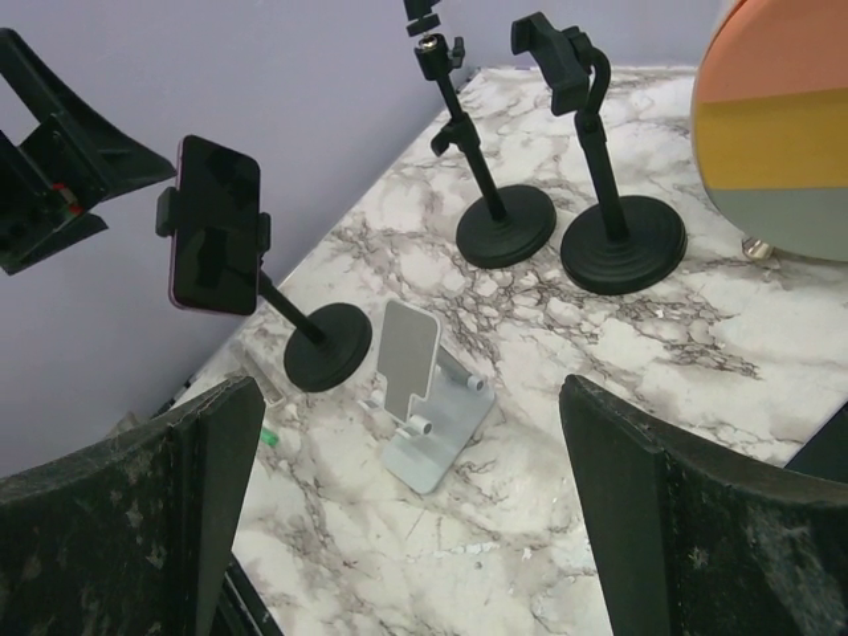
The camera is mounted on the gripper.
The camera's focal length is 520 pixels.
(1) For the black phone stand seen at (626, 244), the stationary target, which direction must the silver folding stand seen at (455, 396) be moved horizontally in the image? Return JSON.
Solution: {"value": "right"}
(2) If the gripper moves 300 millimetres forward, will its fingertips overshoot the silver folding stand seen at (455, 396)? Return JSON.
Solution: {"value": true}
(3) Image-space vertical direction needed to move the silver folding stand seen at (455, 396) onto the black phone stand seen at (626, 244): up or down? Return JSON.
Solution: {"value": "up"}
